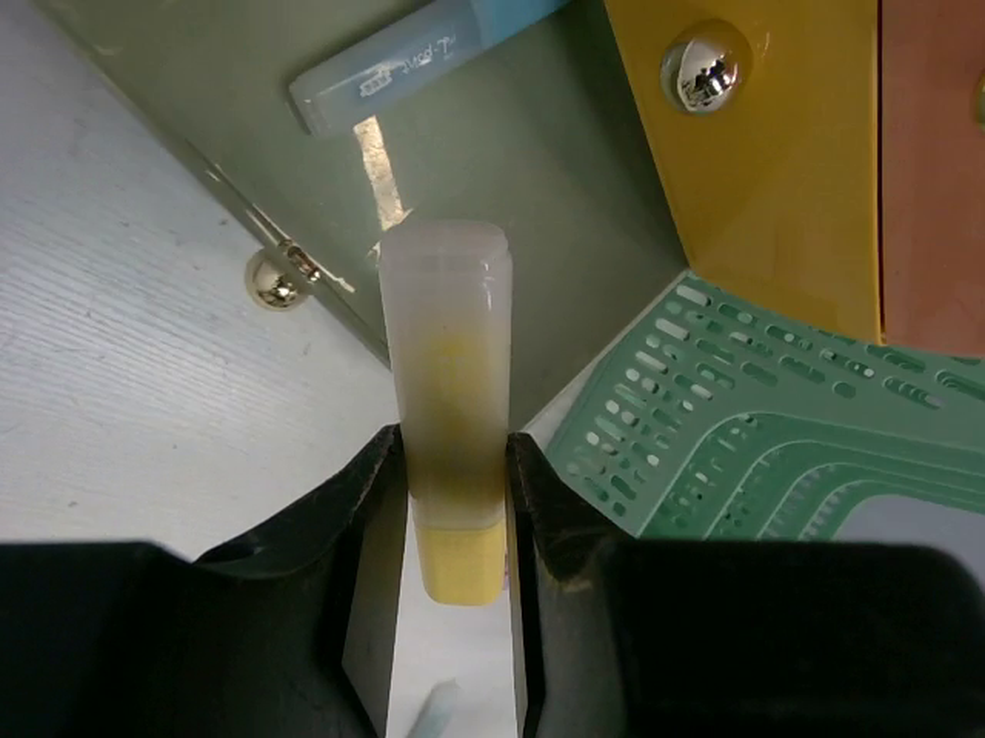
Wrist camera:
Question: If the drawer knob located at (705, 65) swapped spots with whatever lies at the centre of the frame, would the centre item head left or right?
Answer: right

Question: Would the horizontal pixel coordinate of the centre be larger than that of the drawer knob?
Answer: no

